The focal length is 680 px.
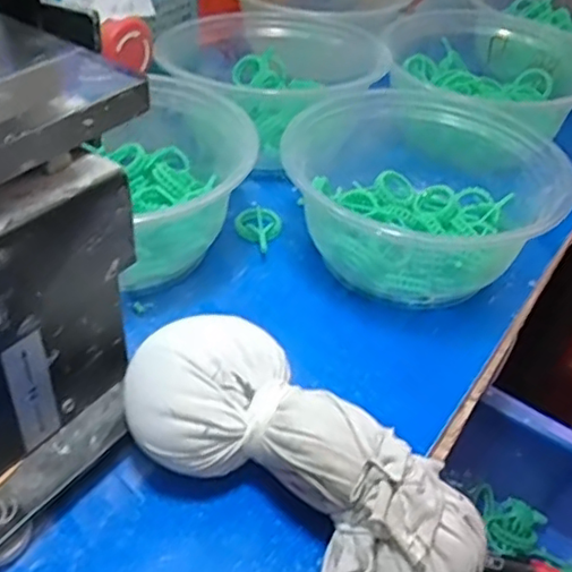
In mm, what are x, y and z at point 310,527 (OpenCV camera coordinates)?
(9, 86, 238)

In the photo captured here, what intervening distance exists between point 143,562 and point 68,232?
114mm

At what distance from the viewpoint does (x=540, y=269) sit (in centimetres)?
36.3

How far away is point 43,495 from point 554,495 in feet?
0.93

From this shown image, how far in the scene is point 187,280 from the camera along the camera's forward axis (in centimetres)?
33.6

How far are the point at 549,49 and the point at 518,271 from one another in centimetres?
18.0

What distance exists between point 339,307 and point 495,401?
111 mm

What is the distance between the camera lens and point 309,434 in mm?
222

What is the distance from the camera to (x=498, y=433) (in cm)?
37.7

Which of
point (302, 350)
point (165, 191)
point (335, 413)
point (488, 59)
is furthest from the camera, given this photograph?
point (488, 59)

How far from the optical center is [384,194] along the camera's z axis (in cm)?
36.0

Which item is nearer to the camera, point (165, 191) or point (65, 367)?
point (65, 367)

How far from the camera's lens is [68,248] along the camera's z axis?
20.4 centimetres

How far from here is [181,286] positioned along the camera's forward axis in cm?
33.2

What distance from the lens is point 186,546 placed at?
233mm

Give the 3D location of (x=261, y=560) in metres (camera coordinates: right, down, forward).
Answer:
(-0.009, 0.095, 0.232)

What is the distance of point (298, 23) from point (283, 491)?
0.32 meters

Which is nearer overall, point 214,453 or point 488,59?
point 214,453

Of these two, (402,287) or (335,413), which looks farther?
(402,287)

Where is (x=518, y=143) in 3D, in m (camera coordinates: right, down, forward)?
(0.120, -0.074, 0.353)

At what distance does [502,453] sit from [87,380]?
245 mm

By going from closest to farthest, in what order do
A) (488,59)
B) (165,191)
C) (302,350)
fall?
(302,350) → (165,191) → (488,59)

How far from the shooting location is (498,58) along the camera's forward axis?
1.593ft
